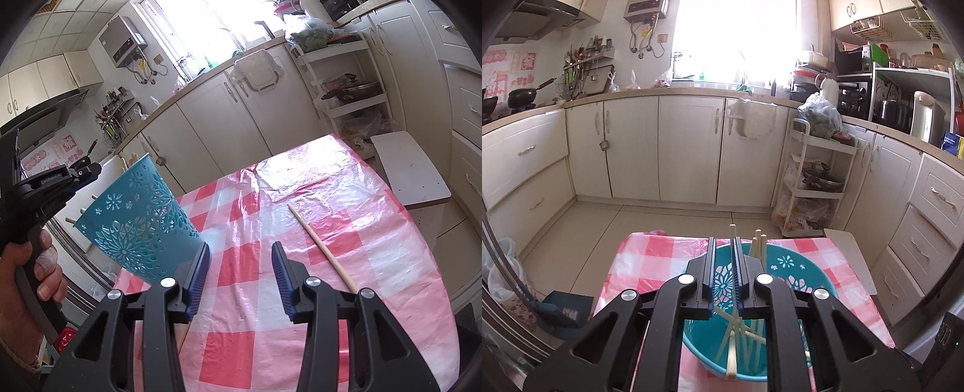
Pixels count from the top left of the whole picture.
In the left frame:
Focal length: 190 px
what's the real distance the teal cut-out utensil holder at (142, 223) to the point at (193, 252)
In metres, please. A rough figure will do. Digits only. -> 0.08
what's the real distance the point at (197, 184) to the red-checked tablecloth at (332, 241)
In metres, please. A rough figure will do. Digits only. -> 1.30
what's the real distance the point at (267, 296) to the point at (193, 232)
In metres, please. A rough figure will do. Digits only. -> 0.12
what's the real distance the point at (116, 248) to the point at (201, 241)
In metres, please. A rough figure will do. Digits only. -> 0.11
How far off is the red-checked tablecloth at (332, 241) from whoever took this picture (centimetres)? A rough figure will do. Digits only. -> 17
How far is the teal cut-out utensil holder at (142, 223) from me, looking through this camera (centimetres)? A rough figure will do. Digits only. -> 16
